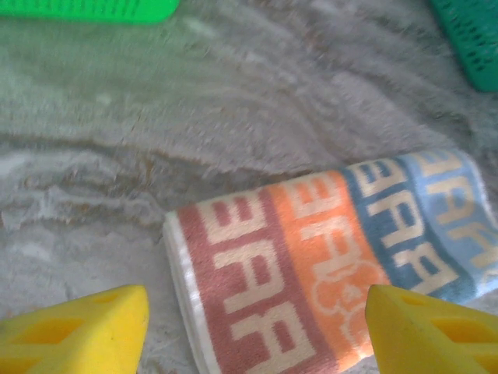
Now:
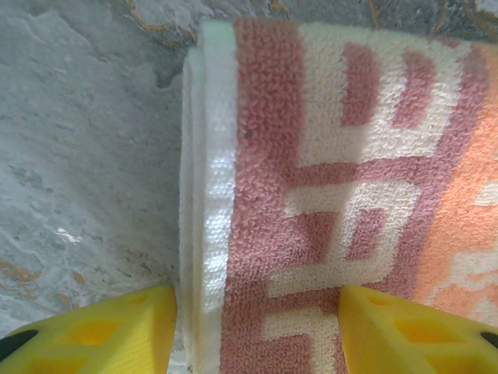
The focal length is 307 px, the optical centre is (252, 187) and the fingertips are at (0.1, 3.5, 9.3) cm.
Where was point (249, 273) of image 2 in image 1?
[212, 300]
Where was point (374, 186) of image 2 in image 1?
[250, 245]
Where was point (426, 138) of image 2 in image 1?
[259, 220]
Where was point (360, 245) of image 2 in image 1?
[261, 275]
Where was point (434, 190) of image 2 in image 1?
[279, 239]
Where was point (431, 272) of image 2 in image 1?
[306, 278]
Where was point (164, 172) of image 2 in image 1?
[165, 279]
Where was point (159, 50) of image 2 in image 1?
[152, 232]
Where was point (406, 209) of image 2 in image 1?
[272, 251]
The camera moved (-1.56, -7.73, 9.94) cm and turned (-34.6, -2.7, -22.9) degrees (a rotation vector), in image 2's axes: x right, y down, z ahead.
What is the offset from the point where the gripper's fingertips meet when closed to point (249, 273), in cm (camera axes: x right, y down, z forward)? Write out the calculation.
Same point in image 1: (212, 300)
Lens distortion: small
Corrected for the turn = (212, 300) rotated by (34.6, 2.7, 22.9) degrees = (225, 92)
Disparity in y = 92 - 273 = -181 px
Pixels from centre = 92 - 187 = -95 px
Depth = (focal length × move down - pixels from centre × move ahead) / disparity = (307 × (-7.73) - (-95) × 9.94) / (-181) = (-2373.11 - (-944.3)) / (-181) = -1428.81 / (-181) = 7.9 cm
Right of the camera = (x - centre x) × depth / focal length = (249 - 252) × 7.9 / 307 = -0.1 cm
Down from the camera = (y - centre y) × depth / focal length = (273 - 187) × 7.9 / 307 = 2.2 cm
Offset = (right, down, depth) - fingertips = (-0.1, 2.2, 7.9) - (0.1, 3.5, 9.3) = (-0.2, -1.3, -1.4) cm
Would the fingertips close on that exact spot? maybe
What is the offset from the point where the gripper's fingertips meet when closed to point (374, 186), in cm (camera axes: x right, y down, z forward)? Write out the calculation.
Same point in image 1: (250, 245)
Lens distortion: small
Corrected for the turn = (250, 245) rotated by (34.6, 2.7, 22.9) degrees = (280, 54)
Disparity in y = 54 - 186 = -132 px
Pixels from centre = 54 - 187 = -133 px
Depth = (focal length × move down - pixels from centre × move ahead) / disparity = (307 × (-7.73) - (-133) × 9.94) / (-132) = (-2373.11 - (-1322.02)) / (-132) = -1051.09 / (-132) = 8.0 cm
Right of the camera = (x - centre x) × depth / focal length = (374 - 252) × 8.0 / 307 = 3.2 cm
Down from the camera = (y - centre y) × depth / focal length = (186 - 187) × 8.0 / 307 = 0.0 cm
Offset = (right, down, depth) - fingertips = (3.2, 0.0, 8.0) - (0.1, 3.5, 9.3) = (3.1, -3.5, -1.3) cm
Would the fingertips close on that exact spot? no
